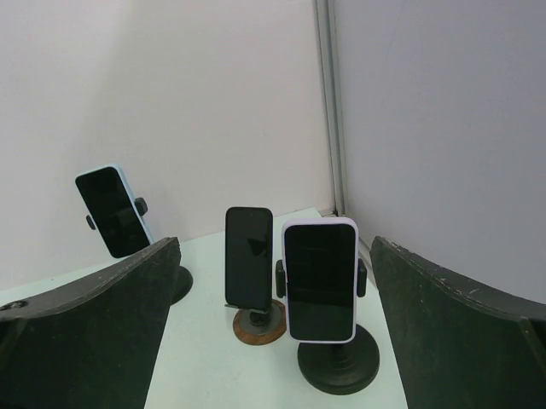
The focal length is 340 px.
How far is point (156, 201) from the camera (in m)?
0.734
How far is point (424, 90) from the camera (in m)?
0.427
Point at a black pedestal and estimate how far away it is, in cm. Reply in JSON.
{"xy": [339, 366], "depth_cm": 43.0}
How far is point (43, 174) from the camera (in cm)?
65.0
